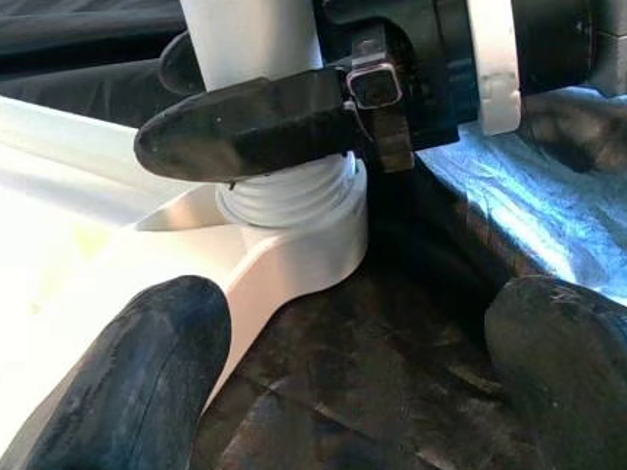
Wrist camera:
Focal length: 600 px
Along the viewing direction, how far away is the spot at pixel (x=195, y=325)? Answer in cm. Digits only.
8.8
depth from camera for the spot at pixel (x=456, y=248)
Answer in cm. Digits only.
17.9
What is the distance between the camera and the spot at pixel (x=73, y=5)? Answer in cm. Digits only.
41.3
Say how far the spot at pixel (x=73, y=5) is from the spot at pixel (x=121, y=197). Answer in cm. Digits only.
23.3
Estimate the camera's range to the spot at pixel (x=37, y=8). Answer in cm. Digits only.
42.0
Work out how far the spot at pixel (x=445, y=293) is from the camera's viewpoint. Answer in cm. Digits only.
17.9
I need to know which is nearer the camera, the spot at pixel (x=121, y=197) or the spot at pixel (x=397, y=29).
spot at pixel (x=397, y=29)
